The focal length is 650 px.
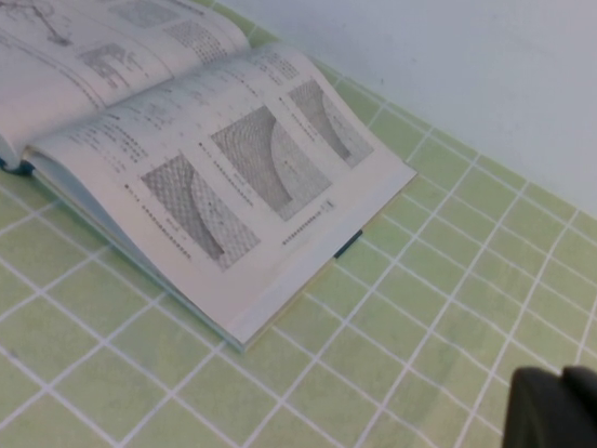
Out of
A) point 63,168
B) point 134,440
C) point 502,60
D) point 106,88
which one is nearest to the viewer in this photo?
point 134,440

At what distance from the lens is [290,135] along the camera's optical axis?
51.9 centimetres

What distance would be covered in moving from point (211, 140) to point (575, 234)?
327 millimetres

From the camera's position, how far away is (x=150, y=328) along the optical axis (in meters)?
0.38

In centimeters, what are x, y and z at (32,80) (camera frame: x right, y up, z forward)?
(-18.0, 9.7, 45.0)

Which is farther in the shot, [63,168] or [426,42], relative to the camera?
[426,42]

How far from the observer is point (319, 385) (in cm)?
38.6

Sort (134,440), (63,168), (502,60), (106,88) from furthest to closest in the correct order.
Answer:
(502,60)
(106,88)
(63,168)
(134,440)

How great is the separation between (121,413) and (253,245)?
0.477 feet

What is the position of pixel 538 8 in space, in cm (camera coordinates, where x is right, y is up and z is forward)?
(18.2, 16.4, 50.9)

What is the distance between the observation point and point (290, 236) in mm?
459

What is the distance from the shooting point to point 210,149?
46.1 cm

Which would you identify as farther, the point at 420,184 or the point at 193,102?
the point at 420,184

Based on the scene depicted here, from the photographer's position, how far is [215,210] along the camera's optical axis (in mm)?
438

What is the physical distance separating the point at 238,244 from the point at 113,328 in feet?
0.33

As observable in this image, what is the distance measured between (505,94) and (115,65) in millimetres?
319

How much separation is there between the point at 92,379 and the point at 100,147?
0.485 feet

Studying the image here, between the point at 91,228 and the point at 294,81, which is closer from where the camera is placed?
the point at 91,228

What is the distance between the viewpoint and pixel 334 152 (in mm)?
539

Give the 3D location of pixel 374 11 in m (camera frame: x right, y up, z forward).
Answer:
(0.066, 0.183, 0.573)

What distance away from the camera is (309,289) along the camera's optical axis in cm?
43.6

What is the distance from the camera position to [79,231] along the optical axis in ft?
1.34

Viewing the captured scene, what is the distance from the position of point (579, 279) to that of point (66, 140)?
40.7 centimetres
